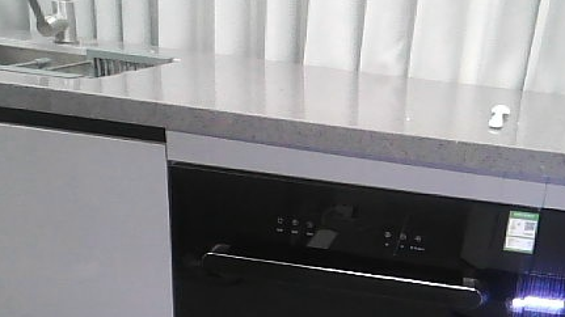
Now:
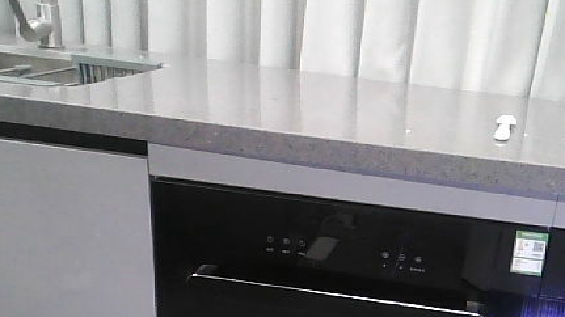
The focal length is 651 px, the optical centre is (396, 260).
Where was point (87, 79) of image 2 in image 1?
[101, 72]
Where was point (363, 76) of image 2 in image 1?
[364, 70]
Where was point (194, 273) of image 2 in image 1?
[209, 251]
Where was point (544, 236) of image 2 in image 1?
[535, 216]
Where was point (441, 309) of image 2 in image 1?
[439, 284]
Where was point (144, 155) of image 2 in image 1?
[163, 141]
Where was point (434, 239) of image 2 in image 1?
[433, 219]
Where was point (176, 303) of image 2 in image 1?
[191, 281]
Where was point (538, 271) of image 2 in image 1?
[529, 249]
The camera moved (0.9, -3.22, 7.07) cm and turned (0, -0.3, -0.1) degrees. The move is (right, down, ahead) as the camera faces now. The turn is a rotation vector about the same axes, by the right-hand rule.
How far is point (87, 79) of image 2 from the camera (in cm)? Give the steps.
Same point in image 1: (101, 72)
Lens distortion: small
Without the rotation = (101, 72) rotated by (0, 0.3, 0.1) degrees = (105, 72)
Parallax in x = 105 - 87 = 18 px
Pixels from centre = 105 - 396 = -291 px
Depth = (focal length * move right - pixels from centre * move ahead) / parallax = (651 * 0.9 - (-291) * 7.07) / 18 = (585.9 - (-2057.37)) / 18 = 2643.27 / 18 = 146.8 cm
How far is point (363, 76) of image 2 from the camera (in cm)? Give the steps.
Same point in image 1: (364, 70)
Lens distortion: small
Without the rotation = (364, 70) rotated by (0, 0.3, 0.1) degrees = (368, 70)
Parallax in y = 70 - 76 = -6 px, too small to triangulate
Depth ~ 149.7 cm
